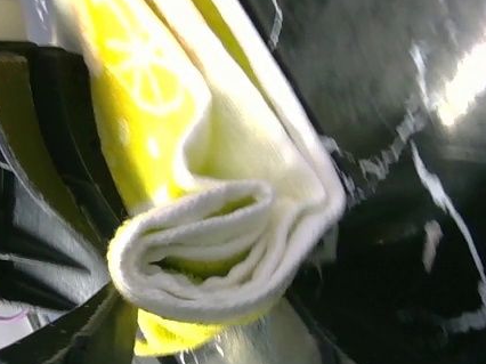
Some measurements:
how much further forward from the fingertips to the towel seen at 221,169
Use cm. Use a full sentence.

The approach-axis offset between the TCP and the towel seen at 221,169 is 1.0cm.

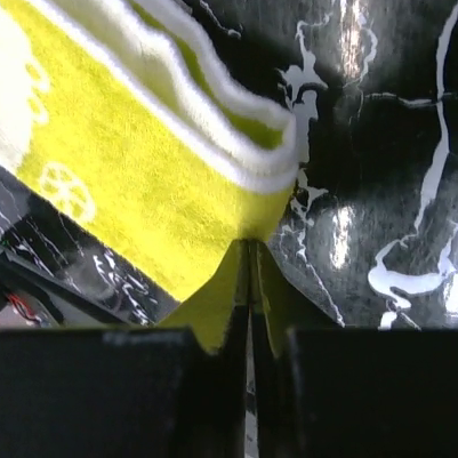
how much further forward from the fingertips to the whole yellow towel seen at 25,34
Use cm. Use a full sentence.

The approach-axis offset between the TCP and the whole yellow towel seen at 25,34 is 3.9cm.

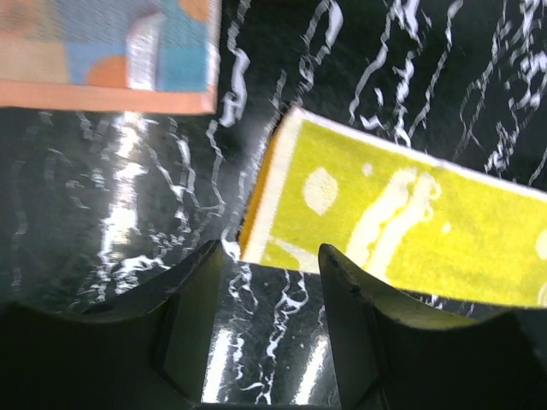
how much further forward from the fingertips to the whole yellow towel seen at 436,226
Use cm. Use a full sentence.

The approach-axis offset between the TCP and the whole yellow towel seen at 436,226 is 10.2cm.

